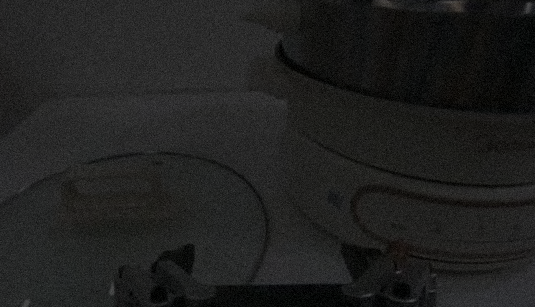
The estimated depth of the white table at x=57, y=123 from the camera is 558 mm.
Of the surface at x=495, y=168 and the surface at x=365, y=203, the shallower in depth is the surface at x=495, y=168.
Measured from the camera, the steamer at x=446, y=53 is 219 mm away.
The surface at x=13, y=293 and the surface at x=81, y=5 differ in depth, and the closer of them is the surface at x=13, y=293.
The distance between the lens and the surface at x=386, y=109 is 252 mm.
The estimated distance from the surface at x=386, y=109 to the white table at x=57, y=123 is 512 mm.
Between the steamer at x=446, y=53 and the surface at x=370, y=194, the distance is 118 mm.
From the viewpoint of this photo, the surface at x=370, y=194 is 290 mm away.
